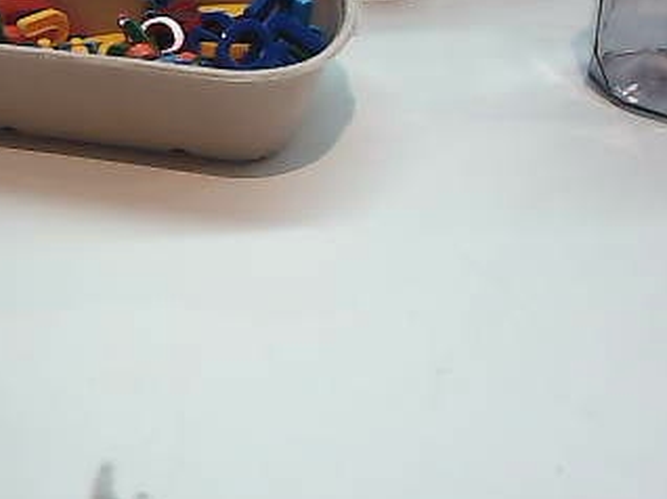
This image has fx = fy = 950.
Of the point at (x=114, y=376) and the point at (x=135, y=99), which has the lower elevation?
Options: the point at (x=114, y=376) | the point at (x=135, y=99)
the point at (x=114, y=376)
